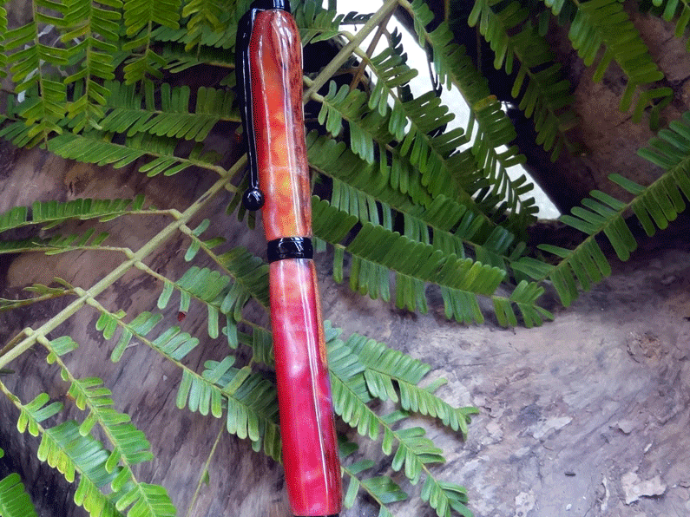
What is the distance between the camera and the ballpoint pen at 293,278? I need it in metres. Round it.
0.23 metres
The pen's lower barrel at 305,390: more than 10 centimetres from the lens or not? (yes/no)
yes
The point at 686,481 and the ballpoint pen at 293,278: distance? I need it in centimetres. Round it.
9 centimetres
